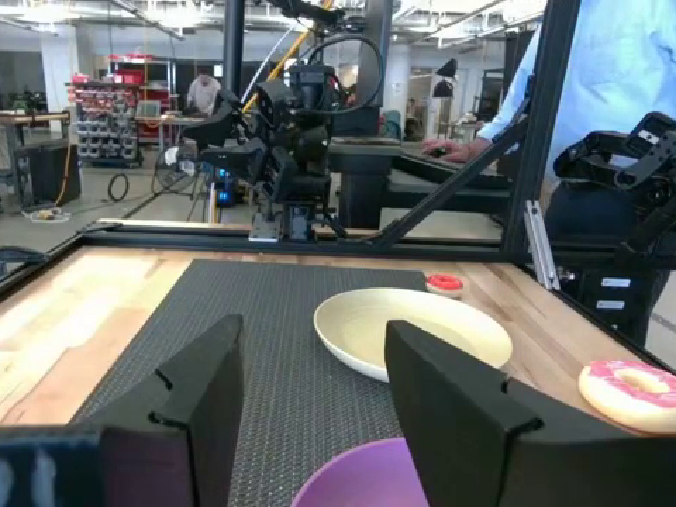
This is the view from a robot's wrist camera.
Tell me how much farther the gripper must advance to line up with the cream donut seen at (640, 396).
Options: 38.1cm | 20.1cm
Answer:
20.1cm
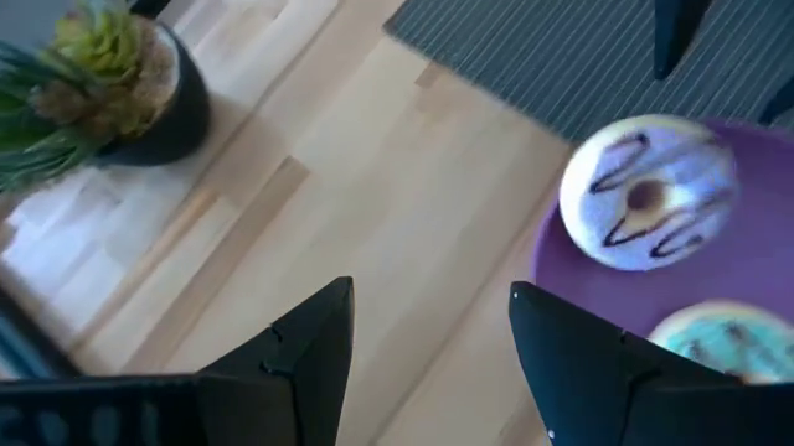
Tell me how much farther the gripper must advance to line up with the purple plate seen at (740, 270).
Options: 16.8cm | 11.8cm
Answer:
11.8cm
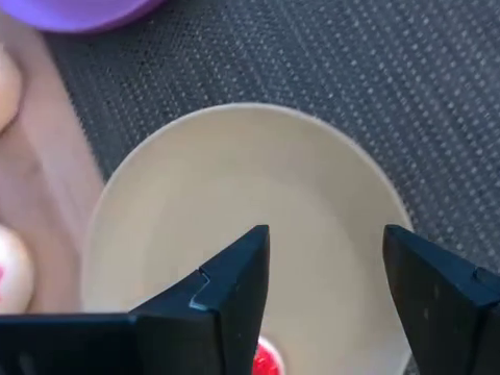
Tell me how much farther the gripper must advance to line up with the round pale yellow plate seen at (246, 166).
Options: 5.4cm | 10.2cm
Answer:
10.2cm
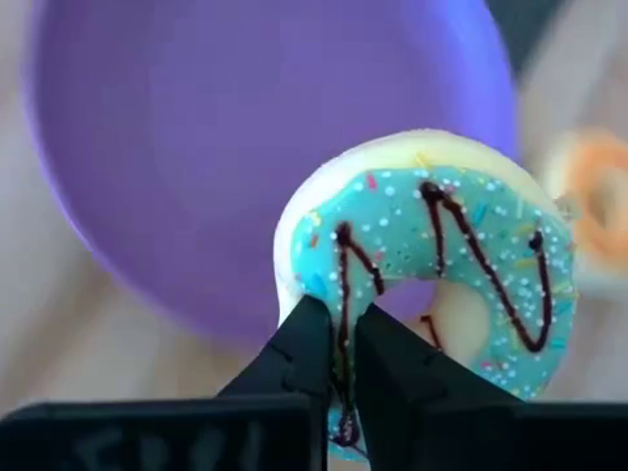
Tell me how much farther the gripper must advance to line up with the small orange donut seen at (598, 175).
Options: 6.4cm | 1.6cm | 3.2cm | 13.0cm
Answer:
13.0cm
